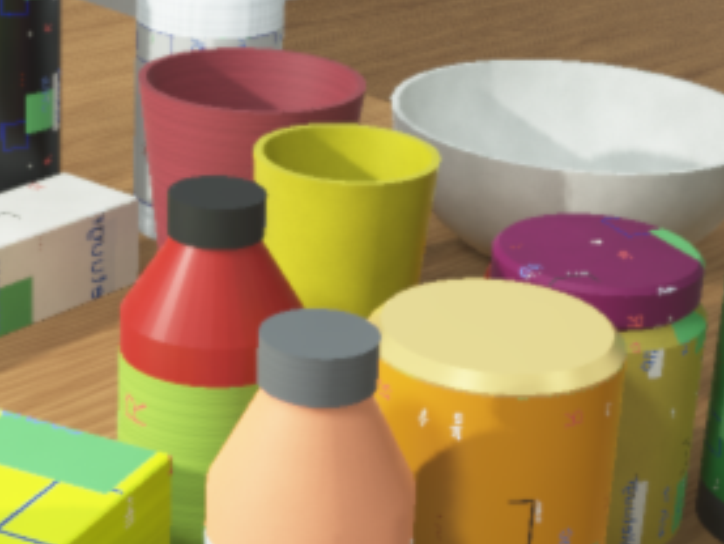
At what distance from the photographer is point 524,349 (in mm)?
523

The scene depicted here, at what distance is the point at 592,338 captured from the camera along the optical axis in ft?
1.747

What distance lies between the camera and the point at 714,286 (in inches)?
34.17

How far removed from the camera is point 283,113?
715mm

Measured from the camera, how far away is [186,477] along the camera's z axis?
579mm

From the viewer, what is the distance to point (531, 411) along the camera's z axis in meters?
0.508

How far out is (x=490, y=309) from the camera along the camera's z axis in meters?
0.547
